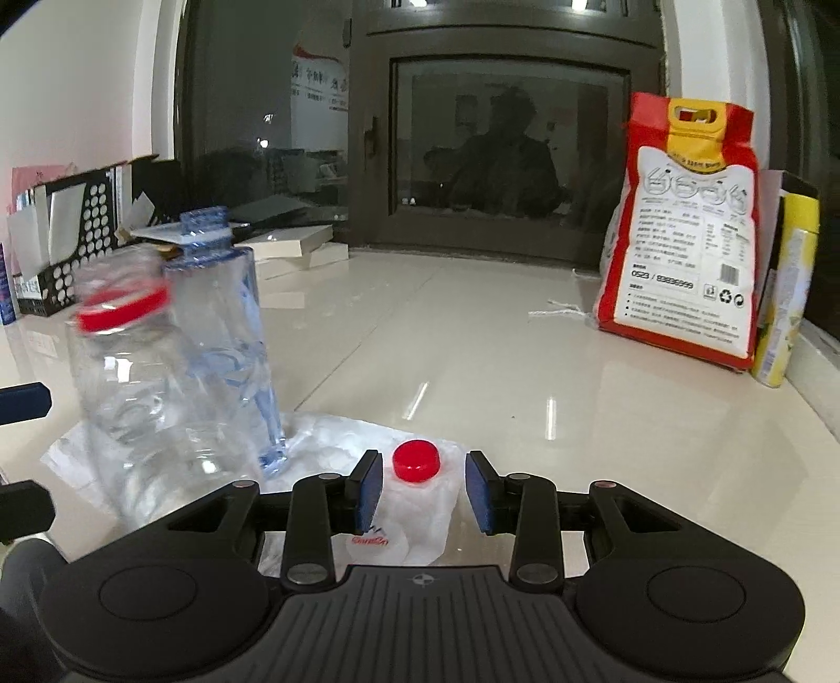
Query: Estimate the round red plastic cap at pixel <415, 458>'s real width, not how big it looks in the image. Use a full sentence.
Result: The round red plastic cap at pixel <415, 458> is approximately 30 mm in width.
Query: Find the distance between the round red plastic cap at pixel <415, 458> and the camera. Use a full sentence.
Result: The estimated depth of the round red plastic cap at pixel <415, 458> from the camera is 249 mm.
